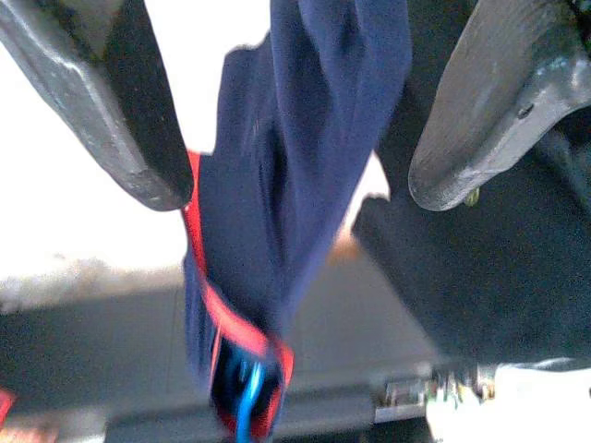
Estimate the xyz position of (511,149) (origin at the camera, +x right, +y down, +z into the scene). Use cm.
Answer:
(4.0, -1.4, 6.7)

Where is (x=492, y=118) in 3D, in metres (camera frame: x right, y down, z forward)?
(0.035, -0.019, 0.064)

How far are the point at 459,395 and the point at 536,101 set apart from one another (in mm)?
1133

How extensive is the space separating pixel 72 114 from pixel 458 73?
2.97 inches

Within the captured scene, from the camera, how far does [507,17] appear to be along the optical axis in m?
0.06

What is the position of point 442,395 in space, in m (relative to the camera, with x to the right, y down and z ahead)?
(0.404, 0.465, 0.990)

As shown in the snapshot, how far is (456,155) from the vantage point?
3.05 inches

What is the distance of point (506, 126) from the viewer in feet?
0.20

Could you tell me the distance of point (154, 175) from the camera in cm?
7.7

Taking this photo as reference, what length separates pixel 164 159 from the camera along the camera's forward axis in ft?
0.26

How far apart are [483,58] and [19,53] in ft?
0.25

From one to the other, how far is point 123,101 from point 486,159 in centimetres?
6.6

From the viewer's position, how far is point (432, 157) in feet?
0.30

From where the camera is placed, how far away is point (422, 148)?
10.0 centimetres

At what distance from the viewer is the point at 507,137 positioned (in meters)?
0.06

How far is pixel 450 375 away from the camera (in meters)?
0.93

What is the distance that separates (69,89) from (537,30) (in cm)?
7.4
